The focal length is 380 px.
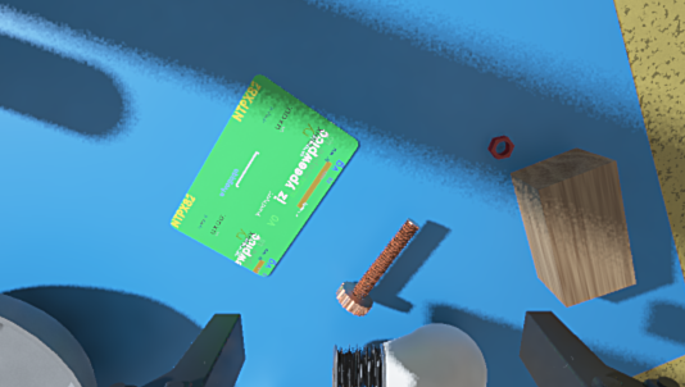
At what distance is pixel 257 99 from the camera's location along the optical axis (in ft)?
0.556

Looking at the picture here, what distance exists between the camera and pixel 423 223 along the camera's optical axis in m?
0.188

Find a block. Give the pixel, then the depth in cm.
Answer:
(576, 224), 15.7 cm

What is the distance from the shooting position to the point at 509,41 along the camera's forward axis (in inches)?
6.37

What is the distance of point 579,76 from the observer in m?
0.166

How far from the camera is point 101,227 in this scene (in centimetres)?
18.9

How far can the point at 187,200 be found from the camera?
18.4 cm

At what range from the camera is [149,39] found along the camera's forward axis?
164 millimetres

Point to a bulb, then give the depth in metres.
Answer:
(417, 372), 0.171 metres

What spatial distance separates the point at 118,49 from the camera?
0.541ft

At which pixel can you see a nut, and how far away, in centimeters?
[507,149], 17.3 centimeters

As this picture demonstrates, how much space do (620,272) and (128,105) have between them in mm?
233

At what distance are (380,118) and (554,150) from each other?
0.086 m

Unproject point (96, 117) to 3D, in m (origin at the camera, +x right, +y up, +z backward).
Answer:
(-0.107, 0.033, -0.173)

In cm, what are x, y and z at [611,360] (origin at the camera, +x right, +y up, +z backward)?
(16.2, -10.1, -21.4)

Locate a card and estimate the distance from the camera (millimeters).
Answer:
(263,177), 180 millimeters

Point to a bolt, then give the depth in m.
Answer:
(358, 292), 0.185 m
